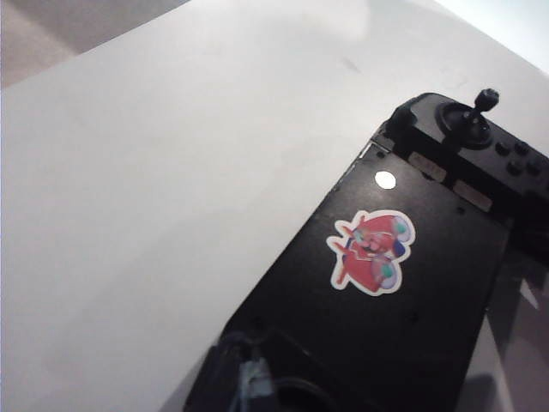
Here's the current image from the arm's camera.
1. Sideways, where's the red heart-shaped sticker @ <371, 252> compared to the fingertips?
right: 4.5 centimetres
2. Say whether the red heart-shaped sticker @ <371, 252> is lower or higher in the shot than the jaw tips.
higher
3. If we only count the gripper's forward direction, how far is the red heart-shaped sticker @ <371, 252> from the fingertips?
6.4 centimetres
